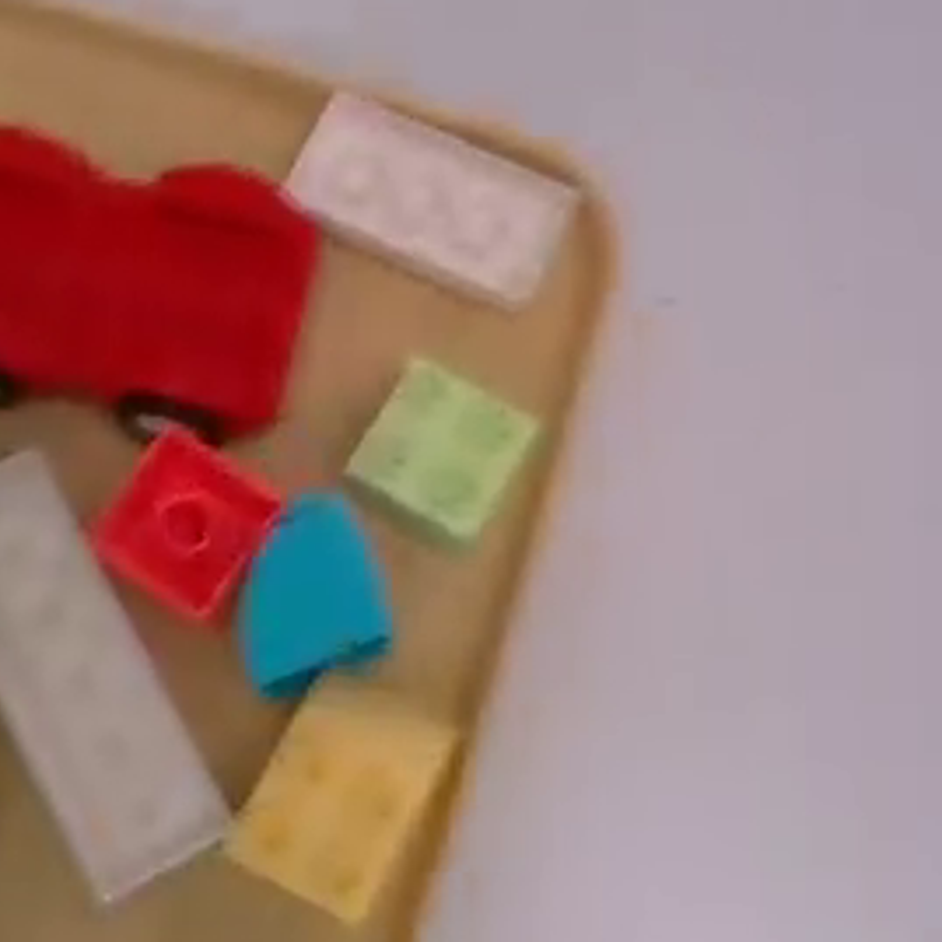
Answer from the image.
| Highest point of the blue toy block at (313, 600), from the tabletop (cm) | 3.4 |
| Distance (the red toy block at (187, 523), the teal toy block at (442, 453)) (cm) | 5.8 |
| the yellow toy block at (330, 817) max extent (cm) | 4.5 |
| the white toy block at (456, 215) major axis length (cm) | 6.6 |
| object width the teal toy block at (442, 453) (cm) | 3.2 |
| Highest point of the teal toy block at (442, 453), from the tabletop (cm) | 2.3 |
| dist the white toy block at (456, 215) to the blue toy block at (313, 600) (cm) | 10.4 |
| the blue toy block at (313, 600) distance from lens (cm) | 28.1 |
